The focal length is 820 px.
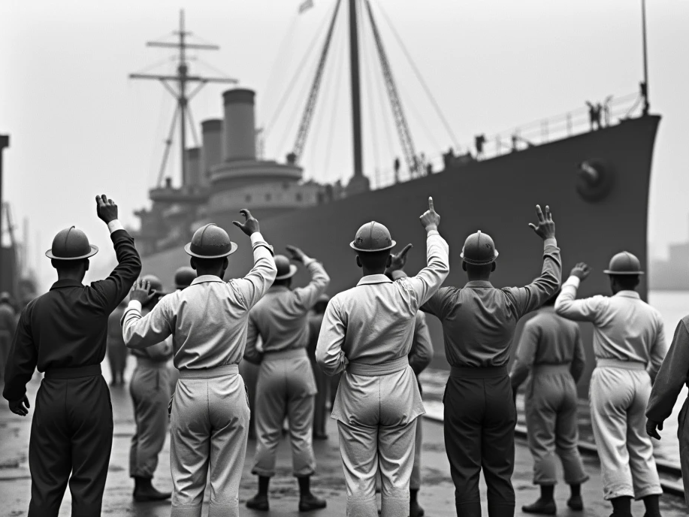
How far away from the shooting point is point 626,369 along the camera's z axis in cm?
560

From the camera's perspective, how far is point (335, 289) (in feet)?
78.1

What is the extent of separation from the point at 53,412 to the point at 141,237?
44.8 metres

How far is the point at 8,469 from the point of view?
24.3ft

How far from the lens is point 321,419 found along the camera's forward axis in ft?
31.5

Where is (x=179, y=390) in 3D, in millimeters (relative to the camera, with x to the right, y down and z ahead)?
(-893, 713, 4440)

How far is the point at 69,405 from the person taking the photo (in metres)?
4.22

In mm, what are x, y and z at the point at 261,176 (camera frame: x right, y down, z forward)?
(-3536, -3521, 35089)

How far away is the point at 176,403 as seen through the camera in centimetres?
441

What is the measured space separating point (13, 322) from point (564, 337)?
485 inches

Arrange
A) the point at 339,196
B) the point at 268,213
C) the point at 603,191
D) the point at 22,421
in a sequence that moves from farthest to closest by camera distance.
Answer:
the point at 268,213 > the point at 339,196 > the point at 603,191 > the point at 22,421

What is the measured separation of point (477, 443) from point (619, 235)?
10.4 metres

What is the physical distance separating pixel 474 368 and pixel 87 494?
86.1 inches

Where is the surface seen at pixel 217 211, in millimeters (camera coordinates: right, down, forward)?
(-5364, -1985, 34679)

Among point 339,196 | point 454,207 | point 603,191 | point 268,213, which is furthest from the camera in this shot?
point 268,213

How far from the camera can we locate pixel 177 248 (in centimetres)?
3919

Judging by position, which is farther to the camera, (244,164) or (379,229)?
(244,164)

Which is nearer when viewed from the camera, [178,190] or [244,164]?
[244,164]

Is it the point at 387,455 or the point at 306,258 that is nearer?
the point at 387,455

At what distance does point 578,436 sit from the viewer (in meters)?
8.89

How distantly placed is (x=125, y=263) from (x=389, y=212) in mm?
17138

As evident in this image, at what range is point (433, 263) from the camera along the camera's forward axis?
4.59 meters

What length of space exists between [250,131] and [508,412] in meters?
33.4
